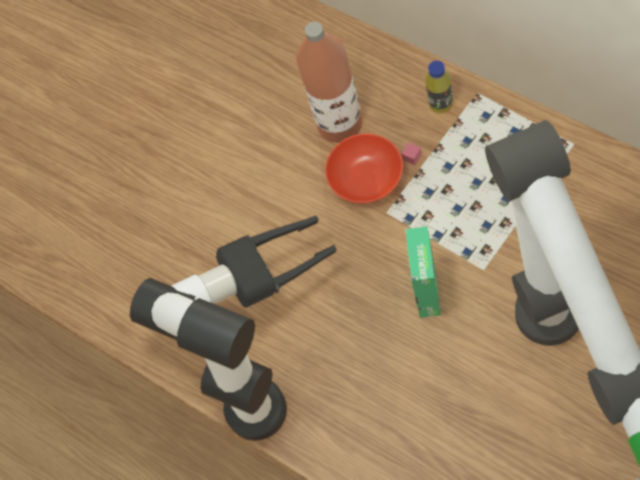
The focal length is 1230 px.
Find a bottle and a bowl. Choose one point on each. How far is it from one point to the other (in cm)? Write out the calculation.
Bottle: at (439, 87), depth ~ 224.0 cm
Bowl: at (364, 168), depth ~ 229.1 cm
Gap in the image plane ~ 19.7 cm
Depth gap = 229.1 - 224.0 = 5.1 cm
Straight-line distance = sqrt(gap in the image plane**2 + depth gap**2) = sqrt(19.7**2 + 5.1**2) = 20.3 cm
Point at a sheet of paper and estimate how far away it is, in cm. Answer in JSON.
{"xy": [464, 185], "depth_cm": 224.9}
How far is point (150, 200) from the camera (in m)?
2.338
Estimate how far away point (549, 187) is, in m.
1.744
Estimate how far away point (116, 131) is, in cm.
241.5
